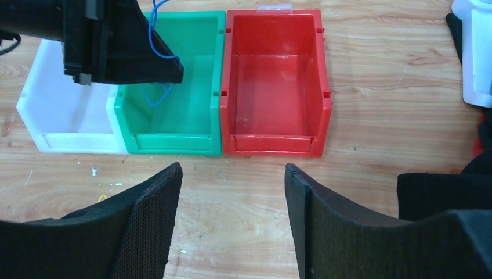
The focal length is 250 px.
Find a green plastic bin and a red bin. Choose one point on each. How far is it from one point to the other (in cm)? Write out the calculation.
Green plastic bin: at (173, 128), depth ≈ 35.3 cm
Red bin: at (275, 98), depth ≈ 35.9 cm
Difference in the image plane ≈ 15.2 cm
Depth difference = 35.9 − 35.3 = 0.6 cm
Total distance = √(difference in the image plane² + depth difference²) = √(15.2² + 0.6²) = 15.2 cm
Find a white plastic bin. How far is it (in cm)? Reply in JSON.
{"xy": [65, 110], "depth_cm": 35.3}
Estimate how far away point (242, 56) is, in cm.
38.3
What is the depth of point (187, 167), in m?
0.336
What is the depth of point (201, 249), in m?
0.300
